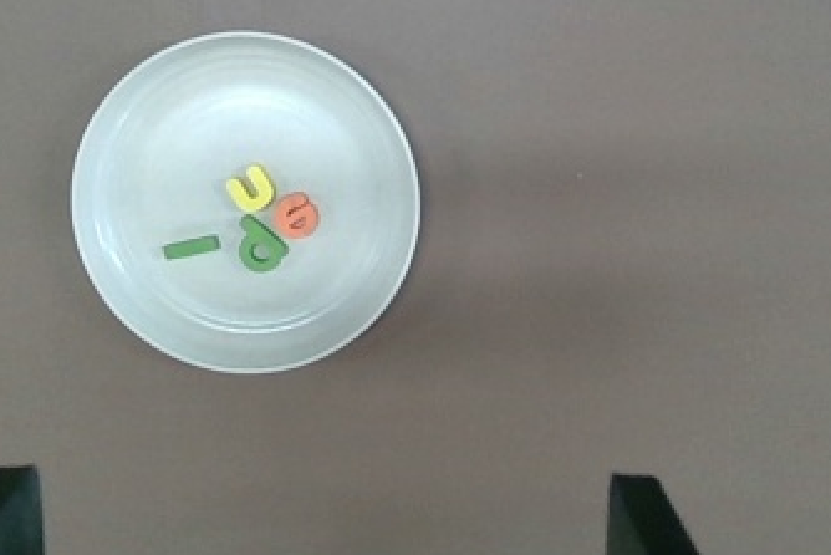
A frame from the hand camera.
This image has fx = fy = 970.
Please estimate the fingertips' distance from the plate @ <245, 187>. About 40.9 cm straight-line.
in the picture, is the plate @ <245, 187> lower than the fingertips No.
